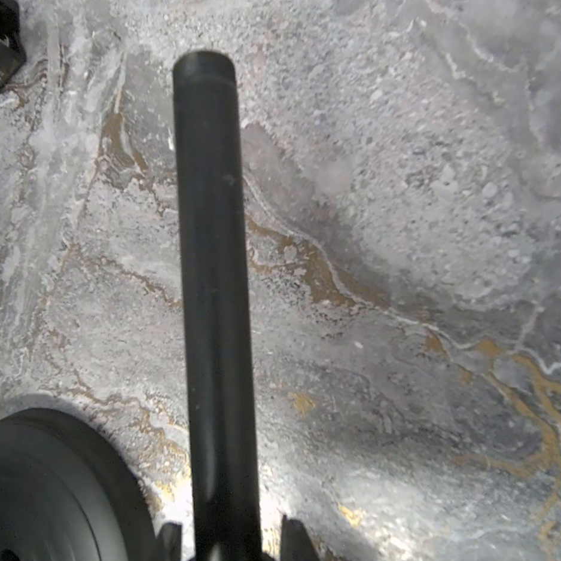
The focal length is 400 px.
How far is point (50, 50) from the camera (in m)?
0.183
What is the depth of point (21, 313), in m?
0.194
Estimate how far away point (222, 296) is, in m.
0.078
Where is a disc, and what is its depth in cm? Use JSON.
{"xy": [48, 530], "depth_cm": 16.8}
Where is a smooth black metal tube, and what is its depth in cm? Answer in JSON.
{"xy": [212, 216], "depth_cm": 7.8}
